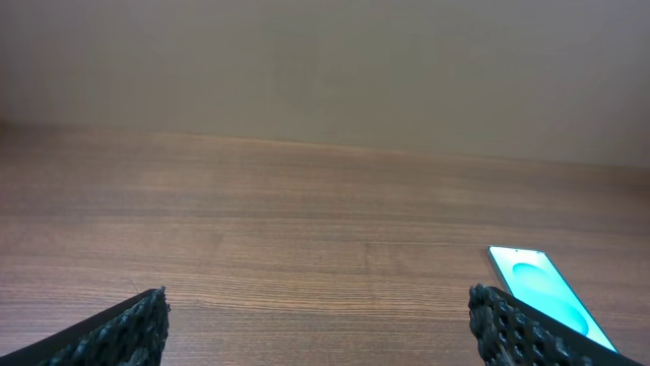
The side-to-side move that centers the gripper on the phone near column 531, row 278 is 22 cm to the right.
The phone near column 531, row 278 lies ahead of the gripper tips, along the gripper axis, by 20 cm.
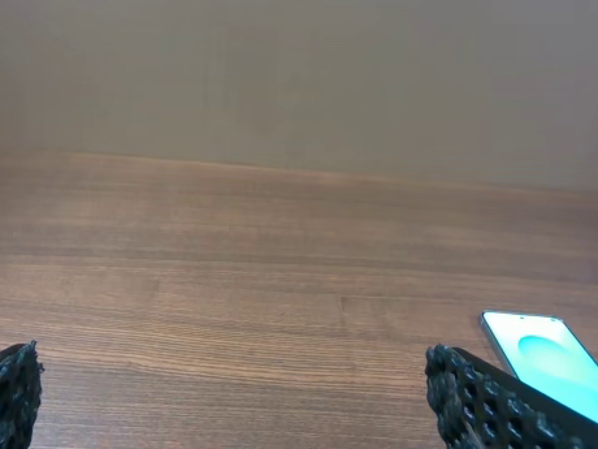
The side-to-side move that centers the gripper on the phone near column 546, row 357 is 24 cm to the right.
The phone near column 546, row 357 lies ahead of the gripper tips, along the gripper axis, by 18 cm.
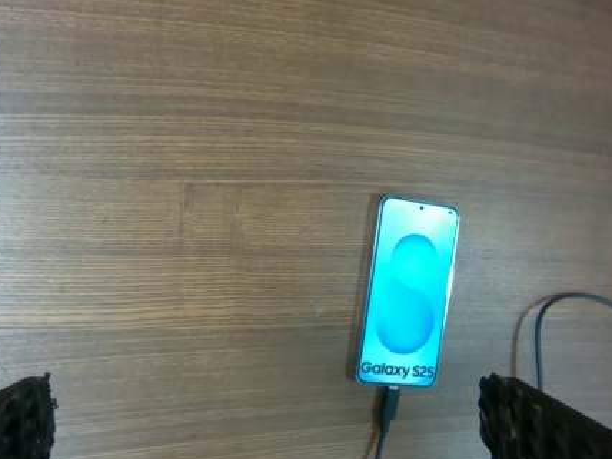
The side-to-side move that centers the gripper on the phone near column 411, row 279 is 11 cm to the right.
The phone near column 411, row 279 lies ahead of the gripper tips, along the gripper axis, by 24 cm.
